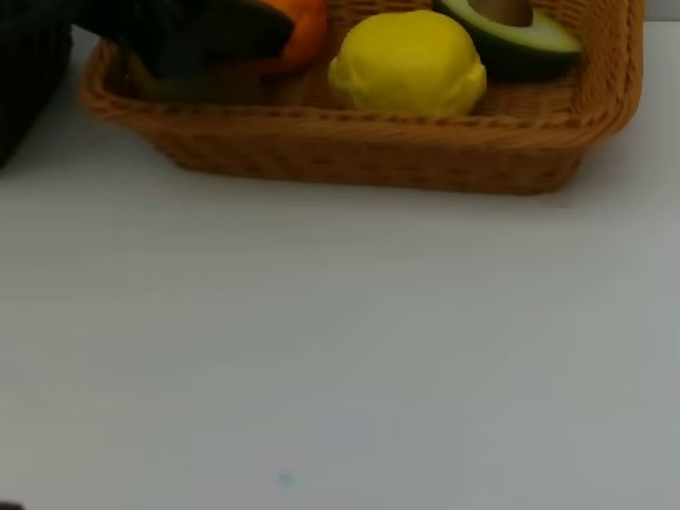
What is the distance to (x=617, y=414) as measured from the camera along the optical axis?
1.442ft

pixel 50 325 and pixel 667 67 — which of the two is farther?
pixel 667 67

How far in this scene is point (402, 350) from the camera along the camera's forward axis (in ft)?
1.576

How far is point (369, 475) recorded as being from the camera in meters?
0.431

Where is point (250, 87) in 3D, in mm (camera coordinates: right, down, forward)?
(-51, -96, 587)

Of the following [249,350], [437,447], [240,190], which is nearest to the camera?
[437,447]

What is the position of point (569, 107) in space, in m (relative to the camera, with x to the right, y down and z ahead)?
(0.135, -0.087, 0.589)

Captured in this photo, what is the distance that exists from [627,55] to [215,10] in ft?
0.687

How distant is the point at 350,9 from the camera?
0.658m

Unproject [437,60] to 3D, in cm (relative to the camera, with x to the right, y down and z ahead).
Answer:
(5.2, -10.3, 53.4)

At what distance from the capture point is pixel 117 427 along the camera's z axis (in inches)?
18.35

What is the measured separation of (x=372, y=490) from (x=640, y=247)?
196 mm

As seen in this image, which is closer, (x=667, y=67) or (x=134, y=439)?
(x=134, y=439)

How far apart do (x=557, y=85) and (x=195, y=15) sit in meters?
0.235

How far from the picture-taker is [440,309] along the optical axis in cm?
49.7

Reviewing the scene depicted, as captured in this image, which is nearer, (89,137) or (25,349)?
(25,349)

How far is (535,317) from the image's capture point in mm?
486

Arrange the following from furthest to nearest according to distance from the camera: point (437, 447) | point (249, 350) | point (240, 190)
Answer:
1. point (240, 190)
2. point (249, 350)
3. point (437, 447)

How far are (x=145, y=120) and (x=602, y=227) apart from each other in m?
0.244

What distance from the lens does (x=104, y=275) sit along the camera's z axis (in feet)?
1.772

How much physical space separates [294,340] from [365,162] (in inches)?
4.38

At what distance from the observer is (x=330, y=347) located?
0.487m

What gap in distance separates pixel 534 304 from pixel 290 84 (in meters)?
0.218
